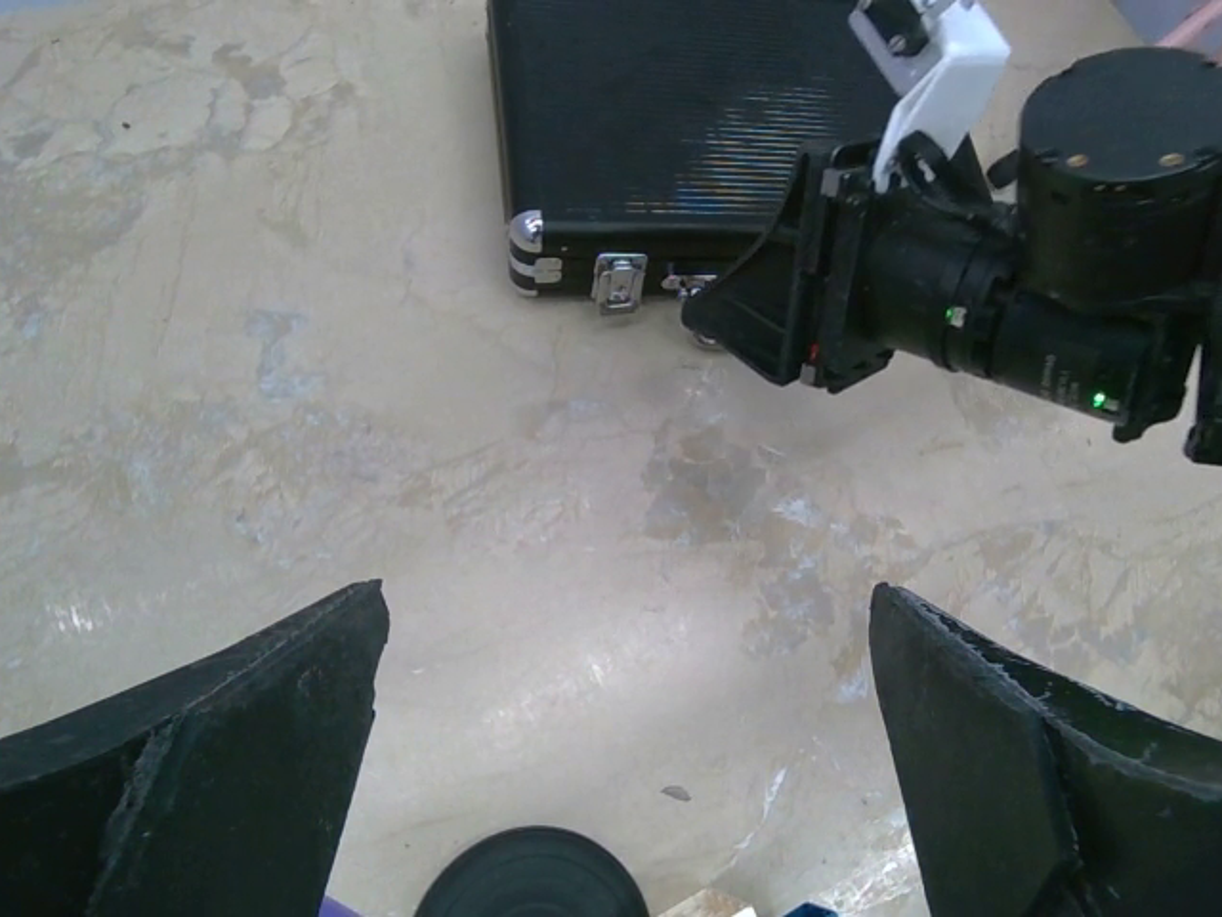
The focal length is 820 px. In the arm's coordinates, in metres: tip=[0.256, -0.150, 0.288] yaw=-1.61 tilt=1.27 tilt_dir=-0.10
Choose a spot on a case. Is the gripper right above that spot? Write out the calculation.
Case: at (667, 96)
Going straight down, the gripper lands at: (532, 742)
Offset right in the image ≈ 0.047 m
Offset up in the image ≈ 0.351 m
Image right, in the arm's axes = (cos(yaw), sin(yaw)) = (cos(-1.61), sin(-1.61)) = (-0.039, -0.999)
Image up, in the arm's axes = (-sin(yaw), cos(yaw)) = (0.999, -0.039)
Move = offset right × image right + offset up × image up = 0.047 × (-0.039, -0.999) + 0.351 × (0.999, -0.039) = (0.349, -0.061) m
Target = tip + move = (0.256, -0.150) + (0.349, -0.061) = (0.605, -0.211) m
Length of the move = √(0.349² + (-0.061)²) = 0.354 m
Lined up (within 0.02 m)? 0.354 ≥ 0.02, so no
